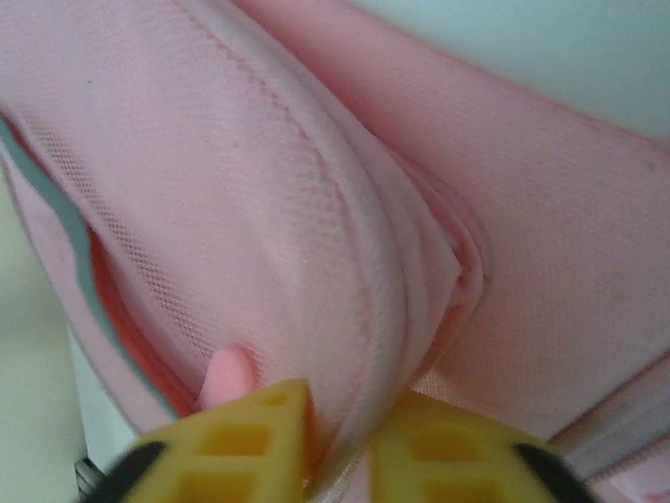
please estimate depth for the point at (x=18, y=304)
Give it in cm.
Roughly 55.4 centimetres.
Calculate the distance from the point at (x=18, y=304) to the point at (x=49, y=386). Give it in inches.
5.1 inches or so.
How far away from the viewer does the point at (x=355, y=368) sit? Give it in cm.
Approximately 7.2 centimetres.
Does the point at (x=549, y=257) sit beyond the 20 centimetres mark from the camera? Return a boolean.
false
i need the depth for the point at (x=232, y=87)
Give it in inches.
Estimated at 3.3 inches.
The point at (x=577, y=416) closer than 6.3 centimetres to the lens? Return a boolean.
false
